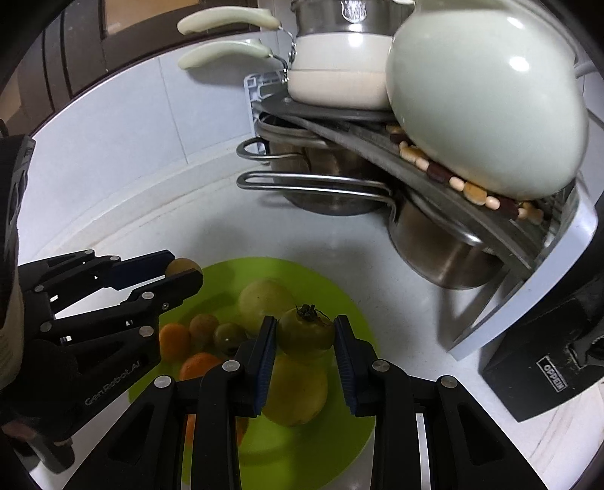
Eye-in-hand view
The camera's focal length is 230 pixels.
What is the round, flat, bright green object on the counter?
It is a plate with fruit on it.
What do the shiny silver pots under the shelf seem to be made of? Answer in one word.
Metal
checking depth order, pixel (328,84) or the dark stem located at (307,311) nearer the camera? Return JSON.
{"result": "dark stem located at (307,311)"}
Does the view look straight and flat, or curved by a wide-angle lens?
It looks curved, as if taken through a wide-angle lens.
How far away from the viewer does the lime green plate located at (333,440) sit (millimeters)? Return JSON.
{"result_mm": 125}
